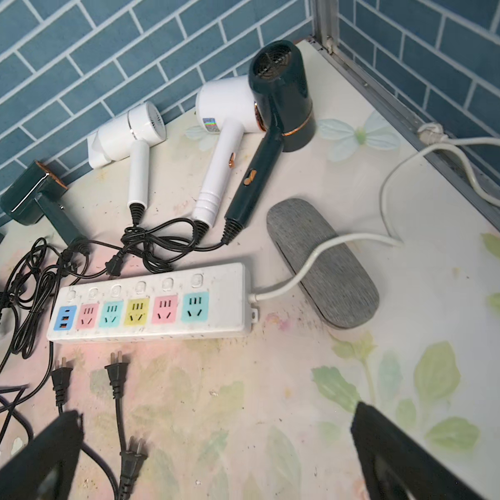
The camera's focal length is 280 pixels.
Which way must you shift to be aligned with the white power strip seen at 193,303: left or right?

Left.

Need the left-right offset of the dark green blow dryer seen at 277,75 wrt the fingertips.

Right: 8 centimeters.

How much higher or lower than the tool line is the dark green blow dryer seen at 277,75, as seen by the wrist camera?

Up: 12 centimeters.

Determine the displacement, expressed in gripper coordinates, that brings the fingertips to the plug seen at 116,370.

Left: 12 centimeters / down: 19 centimeters / forward: 20 centimeters.

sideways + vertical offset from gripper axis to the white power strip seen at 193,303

Left: 2 centimeters / down: 11 centimeters.

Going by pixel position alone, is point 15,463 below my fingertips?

Yes.

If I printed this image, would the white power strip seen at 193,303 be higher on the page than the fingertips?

Yes.

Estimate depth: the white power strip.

33 centimeters.

